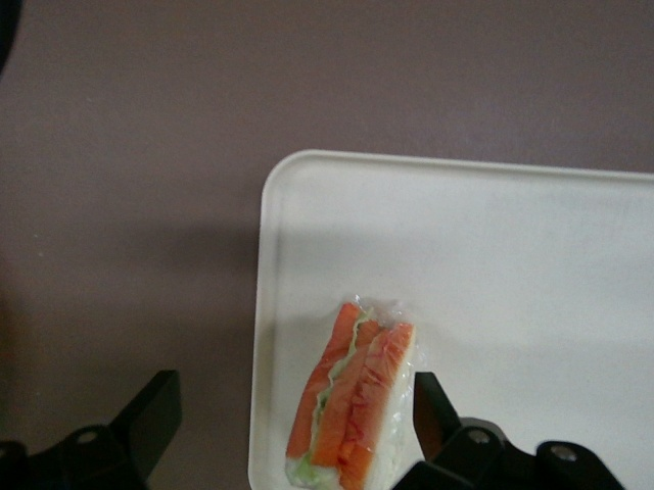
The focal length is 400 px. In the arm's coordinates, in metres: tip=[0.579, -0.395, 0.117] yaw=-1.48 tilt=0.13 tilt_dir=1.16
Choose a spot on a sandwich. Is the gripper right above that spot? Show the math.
Sandwich: pixel (353, 403)
Where the gripper would land: (330, 308)
Error right in the picture ≈ 0.020 m
Error up in the picture ≈ -0.029 m
Picture right, in the arm's axes = (cos(yaw), sin(yaw)) = (cos(-1.48), sin(-1.48)) = (0.091, -0.996)
Picture up, in the arm's axes = (-sin(yaw), cos(yaw)) = (0.996, 0.091)
Move = error right × picture right + error up × picture up = 0.020 × (0.091, -0.996) + (-0.029) × (0.996, 0.091) = (-0.027, -0.023) m
Target = tip + move = (0.579, -0.395) + (-0.027, -0.023) = (0.552, -0.418) m
Length of the move = √((-0.027)² + (-0.023)²) = 0.035 m
Lined up (within 0.02 m)? 0.035 ≥ 0.02, so no
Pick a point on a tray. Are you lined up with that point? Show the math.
Tray: pixel (511, 255)
Where the gripper would land: (330, 308)
Error right in the picture ≈ 0.120 m
Error up in the picture ≈ 0.037 m
Picture right, in the arm's axes = (cos(yaw), sin(yaw)) = (cos(-1.48), sin(-1.48)) = (0.091, -0.996)
Picture up, in the arm's axes = (-sin(yaw), cos(yaw)) = (0.996, 0.091)
Move = error right × picture right + error up × picture up = 0.120 × (0.091, -0.996) + 0.037 × (0.996, 0.091) = (0.048, -0.116) m
Target = tip + move = (0.579, -0.395) + (0.048, -0.116) = (0.627, -0.511) m
Length of the move = √(0.048² + (-0.116)²) = 0.126 m
Lined up (within 0.02 m)? 0.126 ≥ 0.02, so no
